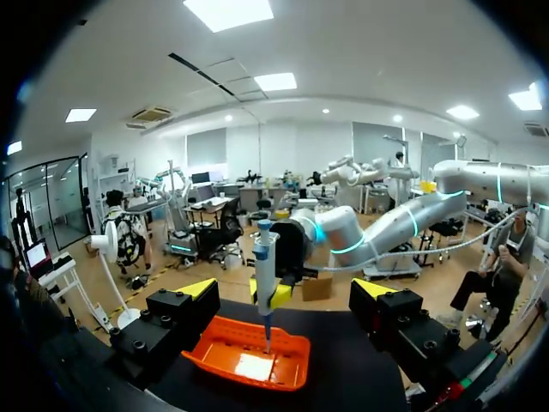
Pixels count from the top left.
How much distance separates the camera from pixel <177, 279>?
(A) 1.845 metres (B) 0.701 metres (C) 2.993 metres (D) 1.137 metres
(A)
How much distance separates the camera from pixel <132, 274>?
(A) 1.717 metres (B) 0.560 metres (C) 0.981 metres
(A)
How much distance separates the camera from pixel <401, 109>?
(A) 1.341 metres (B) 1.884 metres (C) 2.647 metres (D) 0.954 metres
(C)
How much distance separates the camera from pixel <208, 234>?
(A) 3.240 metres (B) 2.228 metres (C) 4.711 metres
(B)
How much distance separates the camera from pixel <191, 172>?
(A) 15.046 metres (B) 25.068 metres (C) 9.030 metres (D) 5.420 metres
(D)
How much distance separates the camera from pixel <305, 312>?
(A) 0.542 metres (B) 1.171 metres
(A)
